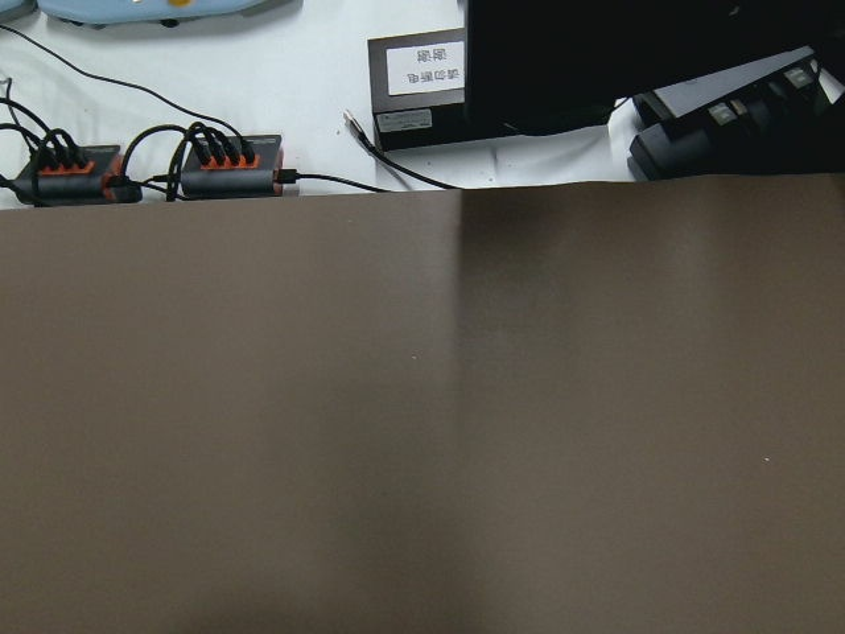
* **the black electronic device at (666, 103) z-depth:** 21.2 inches
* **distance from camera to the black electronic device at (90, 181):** 23.7 inches
